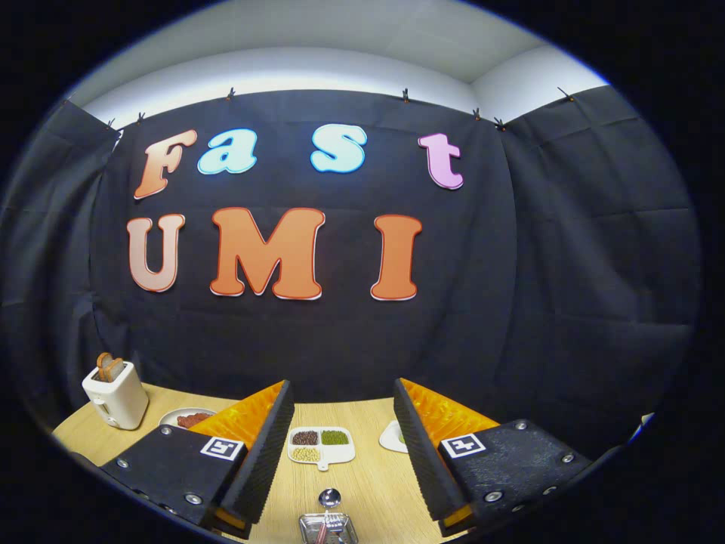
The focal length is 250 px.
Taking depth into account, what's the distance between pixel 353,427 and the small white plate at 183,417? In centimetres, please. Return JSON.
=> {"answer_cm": 46.9}
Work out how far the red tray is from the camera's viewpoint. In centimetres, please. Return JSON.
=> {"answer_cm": null}
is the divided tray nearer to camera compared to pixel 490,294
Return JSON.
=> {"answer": true}
